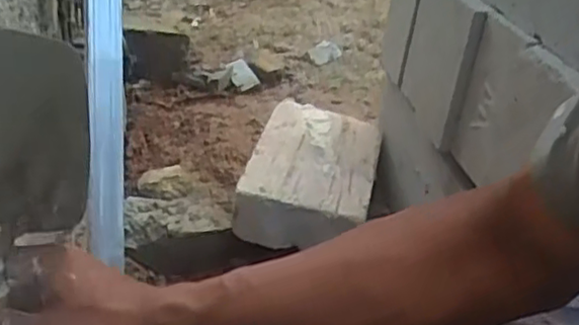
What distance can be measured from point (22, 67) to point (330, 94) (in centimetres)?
148.9

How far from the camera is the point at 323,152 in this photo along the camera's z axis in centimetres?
113.8

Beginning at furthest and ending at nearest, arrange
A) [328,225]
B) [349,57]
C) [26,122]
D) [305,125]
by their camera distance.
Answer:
[349,57] → [305,125] → [328,225] → [26,122]

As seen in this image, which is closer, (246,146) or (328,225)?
(328,225)

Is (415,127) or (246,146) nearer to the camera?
(415,127)

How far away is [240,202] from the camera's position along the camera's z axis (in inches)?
39.72

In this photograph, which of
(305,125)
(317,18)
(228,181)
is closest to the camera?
(305,125)

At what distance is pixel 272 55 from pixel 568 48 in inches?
55.11

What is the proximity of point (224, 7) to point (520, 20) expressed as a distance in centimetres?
166.8

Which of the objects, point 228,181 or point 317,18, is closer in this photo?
point 228,181

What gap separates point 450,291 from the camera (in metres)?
0.457

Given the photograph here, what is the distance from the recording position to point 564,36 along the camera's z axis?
0.702 m

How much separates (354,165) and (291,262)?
0.657m

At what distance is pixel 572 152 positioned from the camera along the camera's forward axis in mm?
379

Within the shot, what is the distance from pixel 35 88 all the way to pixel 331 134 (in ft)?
2.619

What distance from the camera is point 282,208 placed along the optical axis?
1.002m

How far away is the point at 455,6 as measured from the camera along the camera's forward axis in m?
0.922

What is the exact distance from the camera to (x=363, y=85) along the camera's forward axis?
194.4 centimetres

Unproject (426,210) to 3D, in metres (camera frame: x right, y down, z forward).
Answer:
(0.097, 0.034, 0.478)

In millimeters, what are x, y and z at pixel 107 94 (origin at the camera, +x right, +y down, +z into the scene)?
(-178, -66, 665)

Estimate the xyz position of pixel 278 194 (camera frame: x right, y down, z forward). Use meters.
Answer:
(-0.016, 0.048, 1.012)

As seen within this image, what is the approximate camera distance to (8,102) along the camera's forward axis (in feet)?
1.388

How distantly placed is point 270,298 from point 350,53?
1680mm
